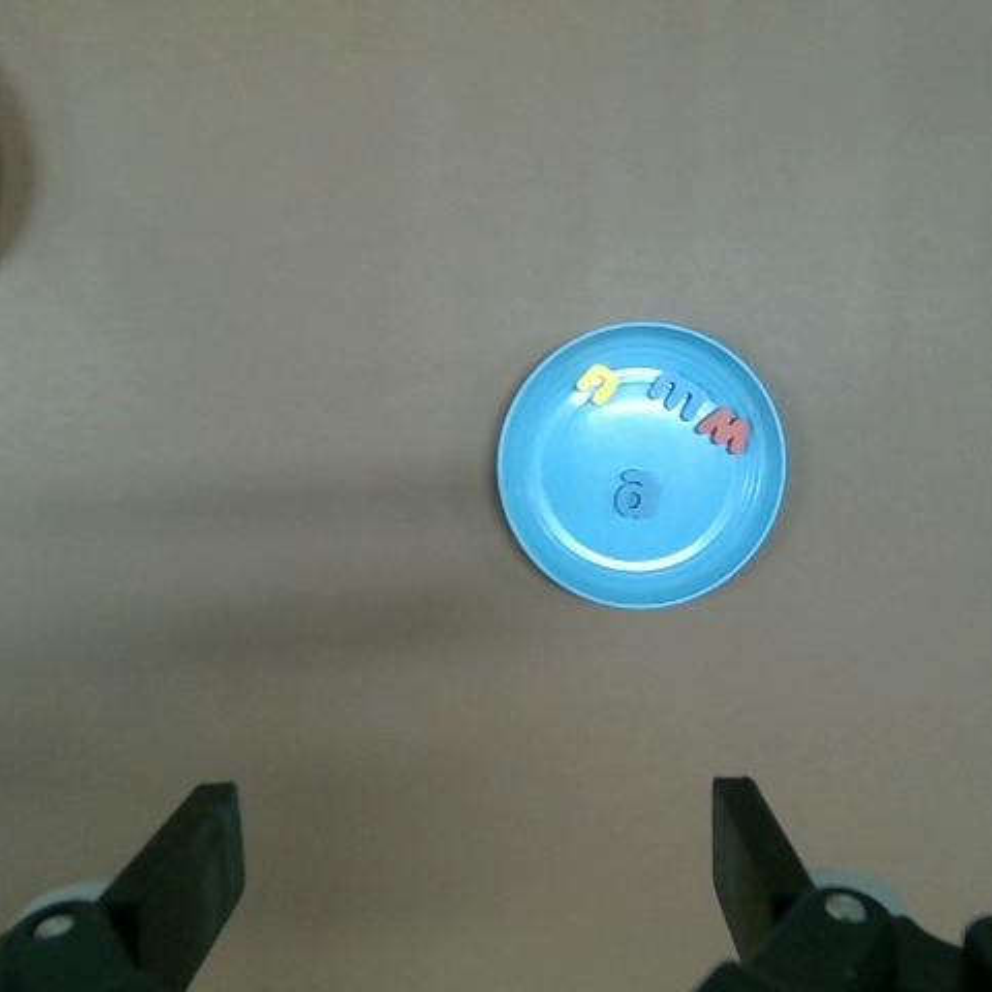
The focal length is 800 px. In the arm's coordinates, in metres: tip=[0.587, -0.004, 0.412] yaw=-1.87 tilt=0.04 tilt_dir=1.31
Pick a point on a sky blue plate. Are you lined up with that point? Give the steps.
Sky blue plate: pixel (643, 435)
Where the gripper would land: (533, 516)
Gap right in the picture: about 0.078 m
Gap up in the picture: about 0.056 m
Picture right, in the arm's axes = (cos(yaw), sin(yaw)) = (cos(-1.87), sin(-1.87)) = (-0.295, -0.956)
Picture up, in the arm's axes = (-sin(yaw), cos(yaw)) = (0.956, -0.295)
Move = gap right * picture right + gap up * picture up = 0.078 * (-0.295, -0.956) + 0.056 * (0.956, -0.295) = (0.031, -0.091) m
Goal = tip + move = (0.587, -0.004) + (0.031, -0.091) = (0.618, -0.095) m
Length of the move = sqrt(0.031^2 + (-0.091)^2) = 0.096 m
Lined up (within 0.02 m)? 0.096 >= 0.02, so no
